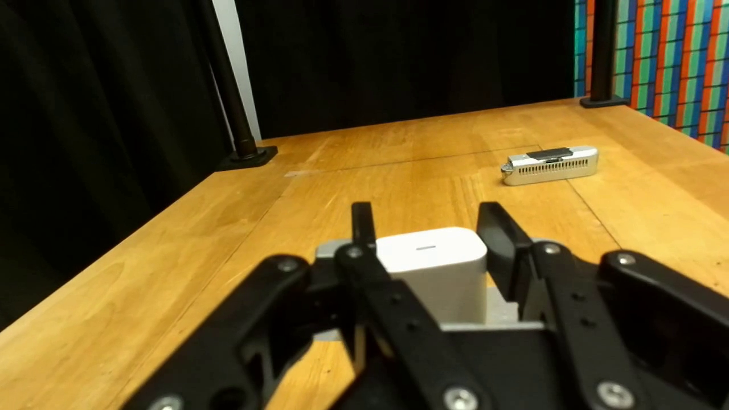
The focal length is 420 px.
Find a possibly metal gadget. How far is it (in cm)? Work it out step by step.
Pixel: (545, 165)
Endpoints: (501, 171), (597, 158)
Span in pixels = sqrt((597 - 501)^2 + (171 - 158)^2) = 97 px
Real span: about 9.0 cm
Depth = focal length * real span / span in pixels = 420 * 9.0 / 97 = 39.0 cm
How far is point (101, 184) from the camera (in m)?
0.56
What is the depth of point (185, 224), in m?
0.48
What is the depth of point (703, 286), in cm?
10.7
